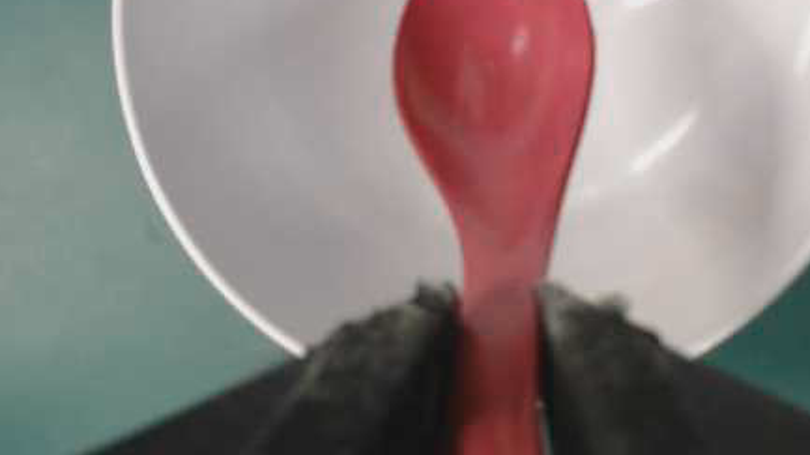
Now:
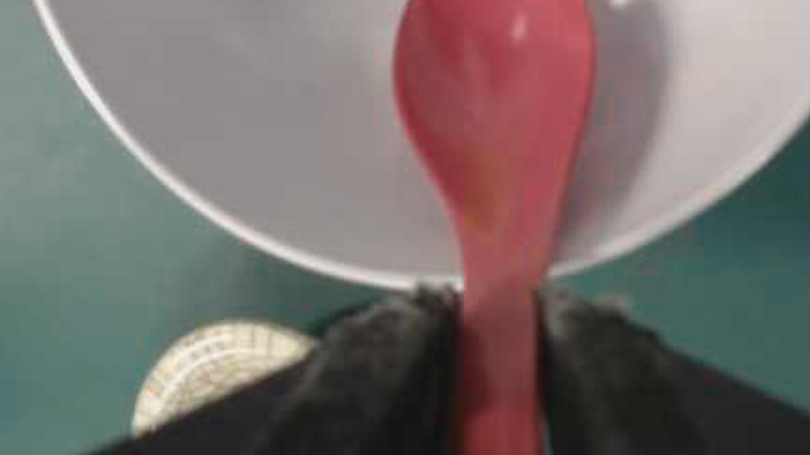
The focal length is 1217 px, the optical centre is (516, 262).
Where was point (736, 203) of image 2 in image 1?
[732, 350]
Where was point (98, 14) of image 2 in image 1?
[187, 148]
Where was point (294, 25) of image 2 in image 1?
[352, 170]
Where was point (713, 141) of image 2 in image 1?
[717, 281]
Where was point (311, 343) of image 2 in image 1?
out of view
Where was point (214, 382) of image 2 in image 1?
out of view
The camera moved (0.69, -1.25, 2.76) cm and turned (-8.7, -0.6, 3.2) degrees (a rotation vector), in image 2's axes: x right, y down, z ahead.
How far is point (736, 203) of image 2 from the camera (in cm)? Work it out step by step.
In image 1: (732, 350)
Lens distortion: small
Without the rotation = (732, 350) rotated by (8.7, 0.6, -3.2) degrees = (745, 152)
Disparity in y = 152 - 203 = -51 px
Pixels from centre = 152 - 262 = -110 px
Depth = (focal length * move down - pixels from centre * move ahead) / disparity = (1217 * (-1.25) - (-110) * 2.76) / (-51) = (-1521.25 - (-303.6)) / (-51) = -1217.65 / (-51) = 23.9 cm
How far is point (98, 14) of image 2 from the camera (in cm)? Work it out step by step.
In image 1: (187, 148)
Lens distortion: small
Without the rotation = (187, 148) rotated by (8.7, 0.6, -3.2) degrees = (181, -23)
Disparity in x = 181 - 98 = 83 px
Pixels from centre = 181 - 516 = -335 px
Depth = (focal length * move right - pixels from centre * move ahead) / disparity = (1217 * 0.69 - (-335) * 2.76) / 83 = (839.73 - (-924.6)) / 83 = 1764.33 / 83 = 21.3 cm
